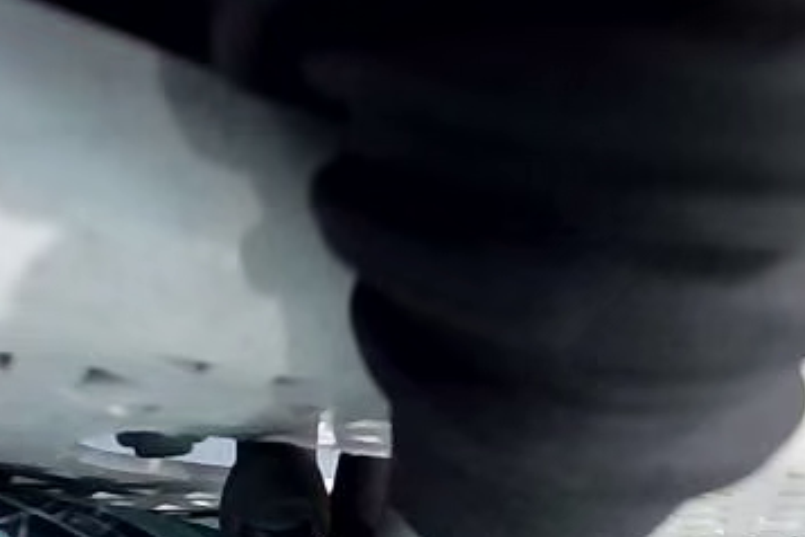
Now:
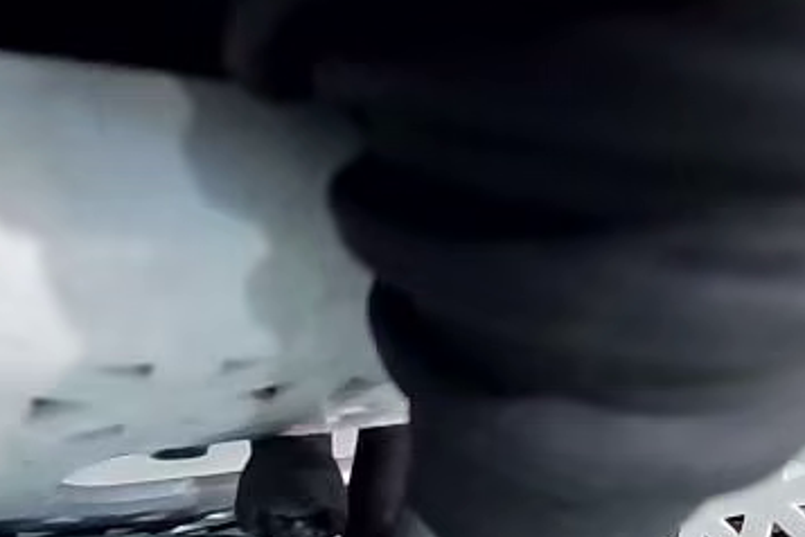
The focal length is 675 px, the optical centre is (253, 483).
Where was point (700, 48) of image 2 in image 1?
on the gripper
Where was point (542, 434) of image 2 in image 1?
on the gripper
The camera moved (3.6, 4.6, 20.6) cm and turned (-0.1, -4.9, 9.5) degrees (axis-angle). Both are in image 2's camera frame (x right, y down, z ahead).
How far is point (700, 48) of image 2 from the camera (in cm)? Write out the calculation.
Match in image 1: it moves with the camera, so can't triangulate
Depth by eye ≈ 4.1 cm
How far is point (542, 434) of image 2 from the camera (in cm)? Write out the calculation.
Match in image 1: it moves with the camera, so can't triangulate
Depth by eye ≈ 6.5 cm
